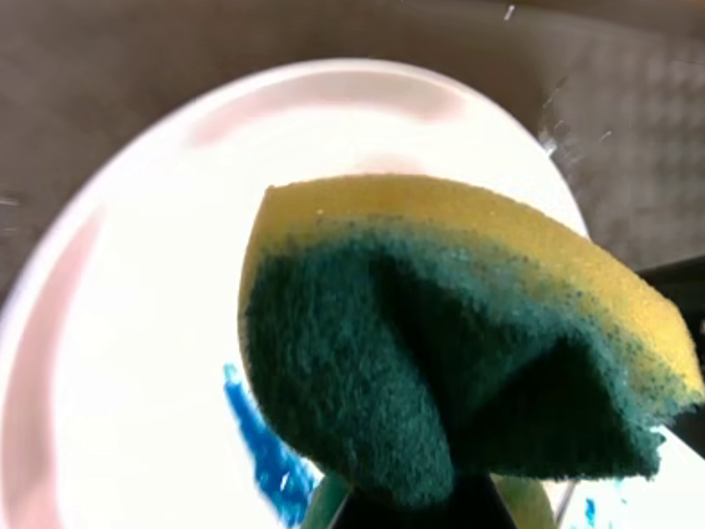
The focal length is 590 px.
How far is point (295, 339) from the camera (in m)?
0.070
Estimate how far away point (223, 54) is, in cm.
15.0
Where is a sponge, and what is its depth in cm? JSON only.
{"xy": [464, 348], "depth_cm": 7.2}
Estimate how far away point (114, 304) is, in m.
0.141
